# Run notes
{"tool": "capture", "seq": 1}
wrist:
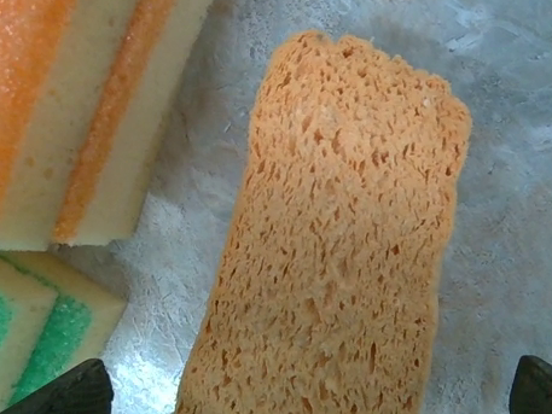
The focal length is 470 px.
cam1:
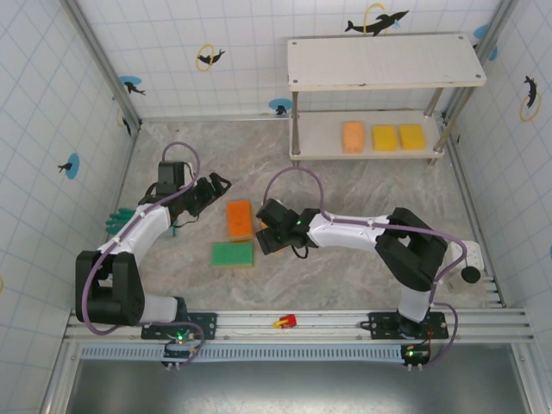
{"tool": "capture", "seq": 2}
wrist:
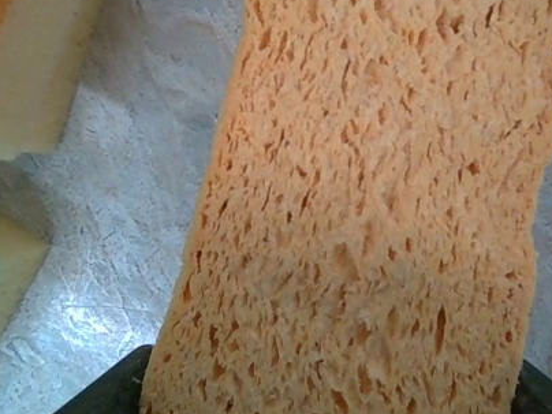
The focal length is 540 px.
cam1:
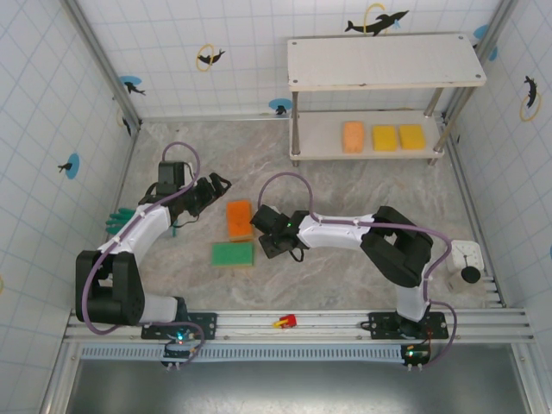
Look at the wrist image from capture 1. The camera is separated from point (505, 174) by 12.4 cm.
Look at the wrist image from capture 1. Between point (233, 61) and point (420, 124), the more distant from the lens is point (233, 61).
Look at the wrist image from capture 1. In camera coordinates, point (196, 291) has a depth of 13.8 cm.
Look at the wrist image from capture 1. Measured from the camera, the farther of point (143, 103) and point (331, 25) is point (331, 25).
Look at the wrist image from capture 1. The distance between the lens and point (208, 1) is 11.6 cm.
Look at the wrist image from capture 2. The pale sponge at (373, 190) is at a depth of 7.3 cm.
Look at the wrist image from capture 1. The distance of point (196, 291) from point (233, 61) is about 6.8 cm.
